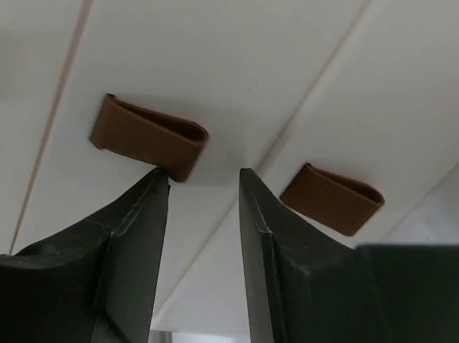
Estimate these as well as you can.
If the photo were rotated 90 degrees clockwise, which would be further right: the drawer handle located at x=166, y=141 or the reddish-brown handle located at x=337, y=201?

the drawer handle

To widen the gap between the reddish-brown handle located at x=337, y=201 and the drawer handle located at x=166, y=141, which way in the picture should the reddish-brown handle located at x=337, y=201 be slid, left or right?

right

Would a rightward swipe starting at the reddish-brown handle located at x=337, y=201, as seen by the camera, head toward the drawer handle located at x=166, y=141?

no

